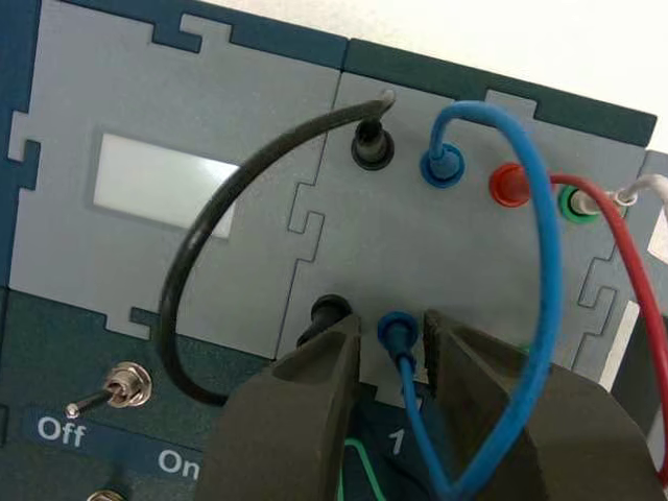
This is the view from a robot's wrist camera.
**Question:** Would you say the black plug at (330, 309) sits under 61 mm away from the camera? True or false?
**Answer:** False

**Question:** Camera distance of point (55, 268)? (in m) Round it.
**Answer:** 0.16 m

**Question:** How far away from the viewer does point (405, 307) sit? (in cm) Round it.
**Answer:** 15 cm

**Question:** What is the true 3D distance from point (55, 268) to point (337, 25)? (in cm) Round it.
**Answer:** 13 cm

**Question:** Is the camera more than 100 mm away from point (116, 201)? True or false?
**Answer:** True

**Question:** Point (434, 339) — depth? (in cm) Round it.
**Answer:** 12 cm

